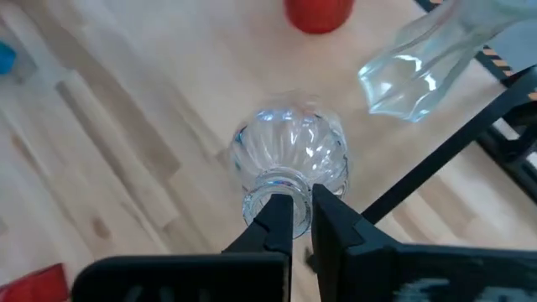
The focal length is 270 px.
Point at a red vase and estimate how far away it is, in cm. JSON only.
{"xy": [319, 13], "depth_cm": 19.3}
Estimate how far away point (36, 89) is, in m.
0.419
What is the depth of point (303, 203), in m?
0.092
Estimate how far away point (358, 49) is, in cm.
22.2
